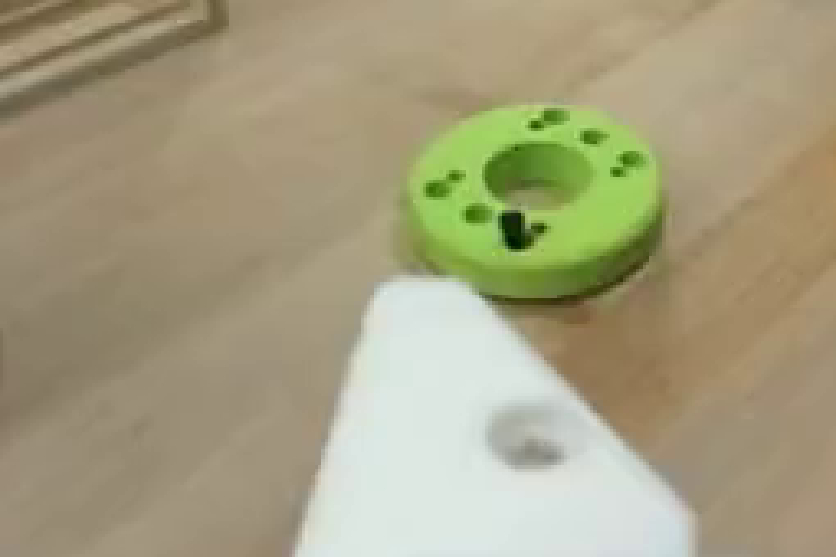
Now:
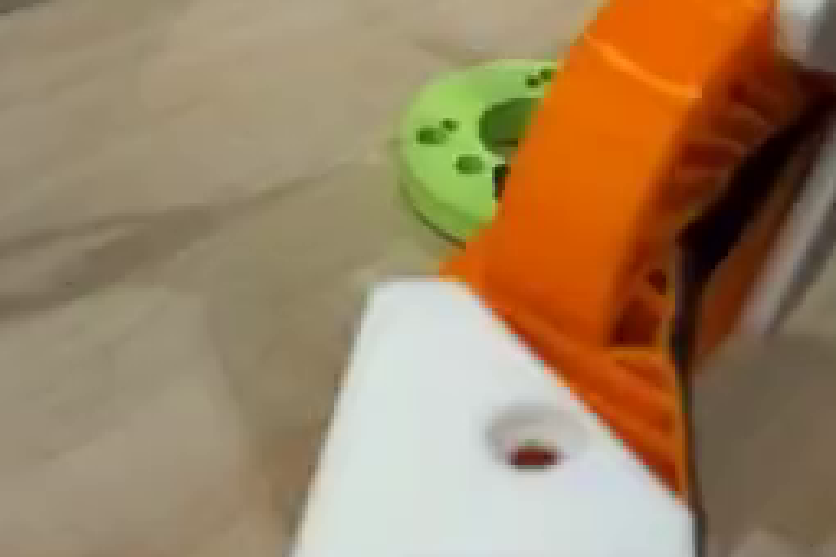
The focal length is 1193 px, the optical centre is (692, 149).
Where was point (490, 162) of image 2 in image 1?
[497, 209]
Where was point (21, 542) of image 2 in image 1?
out of view
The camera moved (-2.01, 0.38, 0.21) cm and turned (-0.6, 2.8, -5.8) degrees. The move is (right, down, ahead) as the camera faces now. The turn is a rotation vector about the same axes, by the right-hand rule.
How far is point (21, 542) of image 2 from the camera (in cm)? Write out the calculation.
Same point in image 1: out of view, so can't triangulate
Depth by eye ~ 28.9 cm
